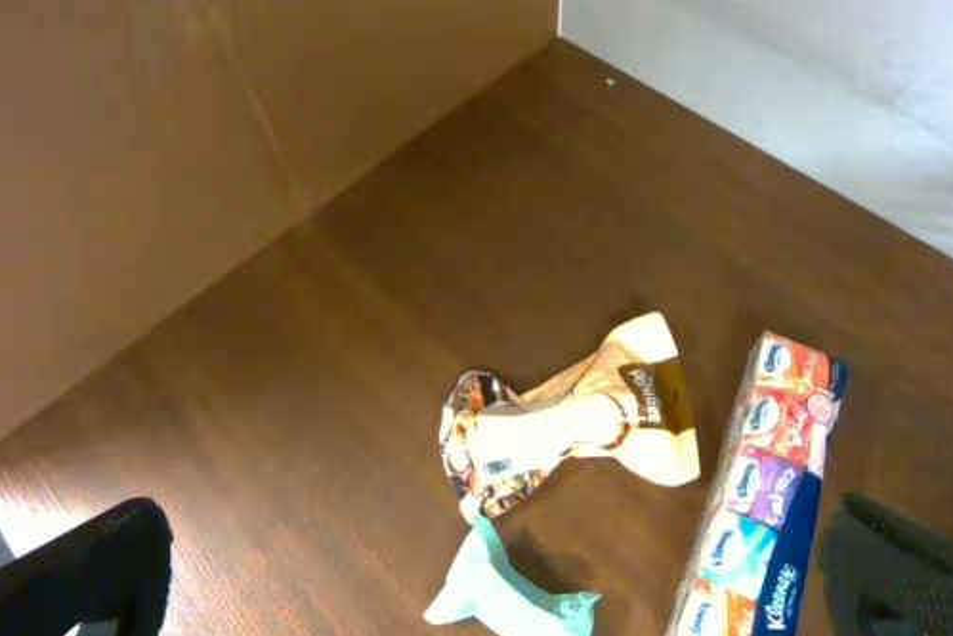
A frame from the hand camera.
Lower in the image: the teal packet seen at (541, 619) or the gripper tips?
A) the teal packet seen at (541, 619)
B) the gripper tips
A
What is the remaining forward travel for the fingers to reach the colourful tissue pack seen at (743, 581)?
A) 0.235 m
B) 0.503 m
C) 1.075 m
A
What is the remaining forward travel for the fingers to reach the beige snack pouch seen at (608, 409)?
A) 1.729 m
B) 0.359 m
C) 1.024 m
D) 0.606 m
B
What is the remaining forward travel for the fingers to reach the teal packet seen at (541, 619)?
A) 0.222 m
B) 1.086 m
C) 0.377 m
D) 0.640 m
A
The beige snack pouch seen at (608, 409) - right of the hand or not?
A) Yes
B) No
A
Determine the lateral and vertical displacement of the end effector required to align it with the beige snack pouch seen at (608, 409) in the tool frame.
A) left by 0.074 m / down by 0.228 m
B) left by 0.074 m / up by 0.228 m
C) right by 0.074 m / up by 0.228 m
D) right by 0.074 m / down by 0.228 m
D
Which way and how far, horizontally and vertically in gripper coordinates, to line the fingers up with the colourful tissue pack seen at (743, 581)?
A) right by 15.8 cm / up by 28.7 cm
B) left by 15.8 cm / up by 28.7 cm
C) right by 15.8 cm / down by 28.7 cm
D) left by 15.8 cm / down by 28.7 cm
C
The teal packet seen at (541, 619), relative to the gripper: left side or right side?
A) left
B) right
B
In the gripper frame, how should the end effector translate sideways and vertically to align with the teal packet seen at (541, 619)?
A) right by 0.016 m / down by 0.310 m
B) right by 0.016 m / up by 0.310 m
A
